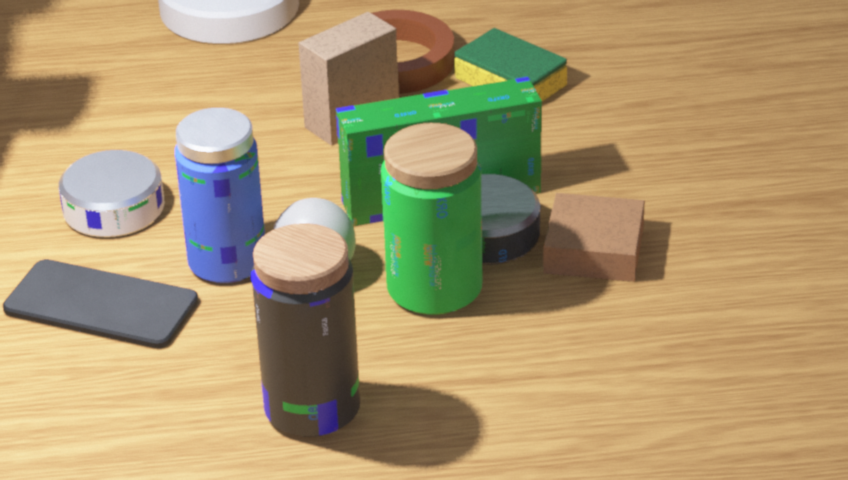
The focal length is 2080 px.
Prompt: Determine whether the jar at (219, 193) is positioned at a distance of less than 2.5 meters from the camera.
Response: Yep

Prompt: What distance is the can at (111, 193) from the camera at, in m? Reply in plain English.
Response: Depth: 1.70 meters.

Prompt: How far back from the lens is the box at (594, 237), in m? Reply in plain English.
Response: Looks like 1.65 meters.

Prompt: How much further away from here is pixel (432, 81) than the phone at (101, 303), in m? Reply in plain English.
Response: Pixel (432, 81) is 0.25 meters farther back.

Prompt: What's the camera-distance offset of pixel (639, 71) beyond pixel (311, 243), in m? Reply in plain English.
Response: 0.44 meters, approximately.

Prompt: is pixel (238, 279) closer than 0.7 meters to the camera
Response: Nope

